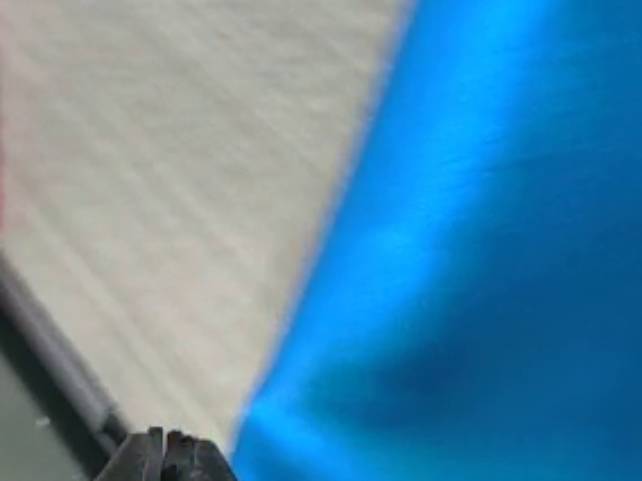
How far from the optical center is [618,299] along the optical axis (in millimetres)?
125

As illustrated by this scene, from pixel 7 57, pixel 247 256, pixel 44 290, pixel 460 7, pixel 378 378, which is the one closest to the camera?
pixel 460 7

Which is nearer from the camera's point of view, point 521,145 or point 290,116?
point 521,145

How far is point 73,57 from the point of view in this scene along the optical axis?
0.657ft

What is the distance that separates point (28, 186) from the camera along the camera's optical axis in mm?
235

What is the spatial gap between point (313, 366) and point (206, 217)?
3.9 centimetres

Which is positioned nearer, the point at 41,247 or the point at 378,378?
the point at 378,378

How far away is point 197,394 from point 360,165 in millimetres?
79

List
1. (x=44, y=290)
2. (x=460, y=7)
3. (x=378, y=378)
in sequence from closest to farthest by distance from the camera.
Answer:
(x=460, y=7) < (x=378, y=378) < (x=44, y=290)

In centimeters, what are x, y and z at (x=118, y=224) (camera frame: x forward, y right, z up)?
(20.5, -4.7, 0.4)

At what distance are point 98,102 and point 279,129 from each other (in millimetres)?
60

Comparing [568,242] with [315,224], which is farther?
[315,224]

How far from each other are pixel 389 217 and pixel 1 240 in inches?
6.21

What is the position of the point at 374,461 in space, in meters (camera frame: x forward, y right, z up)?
(0.158, 0.009, -0.040)

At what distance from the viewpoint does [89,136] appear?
0.204 metres

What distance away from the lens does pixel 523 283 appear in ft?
0.436

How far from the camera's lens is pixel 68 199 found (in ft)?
0.724

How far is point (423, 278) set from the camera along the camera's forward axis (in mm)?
141

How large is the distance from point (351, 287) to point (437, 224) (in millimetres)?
21

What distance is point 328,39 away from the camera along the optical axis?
14.3cm

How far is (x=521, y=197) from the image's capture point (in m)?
0.129

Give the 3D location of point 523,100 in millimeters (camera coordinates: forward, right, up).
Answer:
(124, 26, 18)
